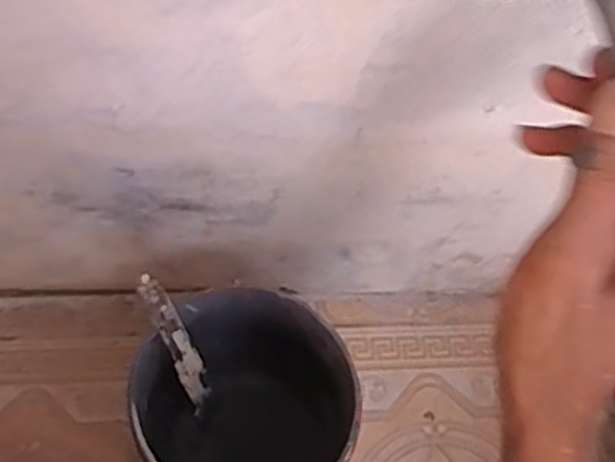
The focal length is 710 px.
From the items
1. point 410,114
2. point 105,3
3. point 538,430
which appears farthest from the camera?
point 410,114

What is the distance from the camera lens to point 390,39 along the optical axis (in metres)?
0.400

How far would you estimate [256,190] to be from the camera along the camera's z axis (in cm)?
57.1

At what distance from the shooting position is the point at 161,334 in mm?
579

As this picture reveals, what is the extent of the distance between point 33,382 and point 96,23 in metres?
0.478

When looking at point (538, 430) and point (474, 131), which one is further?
point (474, 131)

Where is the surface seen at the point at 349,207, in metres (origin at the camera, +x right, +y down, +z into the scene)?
(0.035, -0.020, 0.604)

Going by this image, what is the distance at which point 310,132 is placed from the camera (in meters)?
0.491

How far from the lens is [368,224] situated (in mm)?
638

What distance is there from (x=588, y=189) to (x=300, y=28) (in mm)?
204

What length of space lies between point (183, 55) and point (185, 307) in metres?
0.253

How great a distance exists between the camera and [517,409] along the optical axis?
0.277m

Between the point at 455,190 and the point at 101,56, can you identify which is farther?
the point at 455,190

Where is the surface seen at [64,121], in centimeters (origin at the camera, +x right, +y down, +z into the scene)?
(-16.3, -7.4, 46.8)

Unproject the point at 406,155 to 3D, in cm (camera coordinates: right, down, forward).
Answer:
(7.2, -5.6, 52.2)

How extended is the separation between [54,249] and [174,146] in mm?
236

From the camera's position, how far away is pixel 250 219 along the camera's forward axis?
620 mm

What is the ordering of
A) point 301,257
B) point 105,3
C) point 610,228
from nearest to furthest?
point 610,228 < point 105,3 < point 301,257

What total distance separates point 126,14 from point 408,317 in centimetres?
51.4

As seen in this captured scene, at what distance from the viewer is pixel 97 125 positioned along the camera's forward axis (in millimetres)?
474

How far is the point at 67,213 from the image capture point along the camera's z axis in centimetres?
59.9

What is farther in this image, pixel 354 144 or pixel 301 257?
pixel 301 257

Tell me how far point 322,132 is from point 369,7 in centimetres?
12.6
